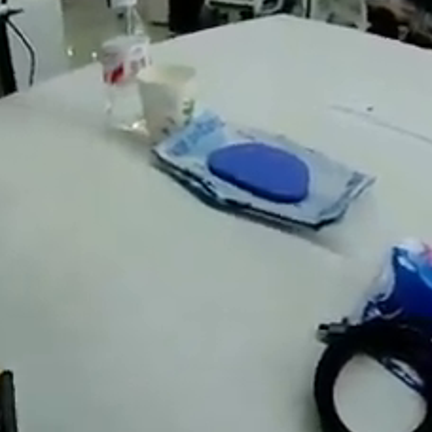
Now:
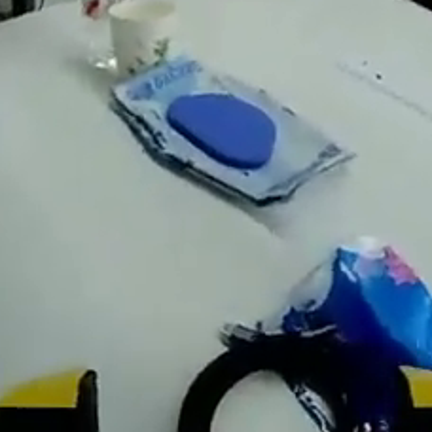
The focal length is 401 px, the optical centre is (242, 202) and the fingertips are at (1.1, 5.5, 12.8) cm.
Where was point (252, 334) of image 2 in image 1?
[344, 327]
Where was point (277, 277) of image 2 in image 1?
[346, 282]
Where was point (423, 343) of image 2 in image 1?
out of view
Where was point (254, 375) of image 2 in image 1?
[354, 358]
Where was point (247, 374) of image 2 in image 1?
[349, 358]
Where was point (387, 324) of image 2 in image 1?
out of view
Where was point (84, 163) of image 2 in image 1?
[147, 216]
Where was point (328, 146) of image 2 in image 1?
[353, 175]
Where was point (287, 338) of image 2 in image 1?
[372, 324]
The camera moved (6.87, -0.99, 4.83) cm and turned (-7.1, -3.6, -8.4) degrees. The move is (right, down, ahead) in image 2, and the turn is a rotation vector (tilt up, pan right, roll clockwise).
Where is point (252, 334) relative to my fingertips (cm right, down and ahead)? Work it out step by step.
Same point in image 1: (344, 327)
Lens distortion: large, but it mostly cancels out here
Without the rotation = (344, 327) rotated by (7.1, 3.6, 8.4) degrees = (352, 291)
Disparity in x = 352 - 252 = 100 px
Pixels from centre = 352 - 242 = 110 px
Depth = (focal length * move right - pixels from centre * move ahead) / disparity = (401 * 6.87 - 110 * 4.83) / 100 = (2754.87 - 531.3) / 100 = 2223.57 / 100 = 22.2 cm
Right of the camera: about 0.6 cm
Down from the camera: about 7.6 cm
Offset = (right, down, depth) - fingertips = (0.6, 7.6, 22.2) - (1.1, 5.5, 12.8) = (-0.5, 2.1, 9.4) cm
Between the fingers? no
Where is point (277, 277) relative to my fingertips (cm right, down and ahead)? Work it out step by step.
Same point in image 1: (346, 282)
Lens distortion: small
Without the rotation = (346, 282) rotated by (7.1, 3.6, 8.4) degrees = (362, 248)
Disparity in x = 362 - 277 = 85 px
Pixels from centre = 362 - 242 = 120 px
Depth = (focal length * move right - pixels from centre * move ahead) / disparity = (401 * 6.87 - 120 * 4.83) / 85 = (2754.87 - 579.6) / 85 = 2175.27 / 85 = 25.6 cm
Right of the camera = (x - centre x) * depth / focal length = (277 - 242) * 25.6 / 401 = 2.2 cm
Down from the camera = (y - centre y) * depth / focal length = (277 - 202) * 25.6 / 401 = 4.8 cm
Offset = (right, down, depth) - fingertips = (2.2, 4.8, 25.6) - (1.1, 5.5, 12.8) = (1.1, -0.7, 12.8) cm
Between the fingers? no
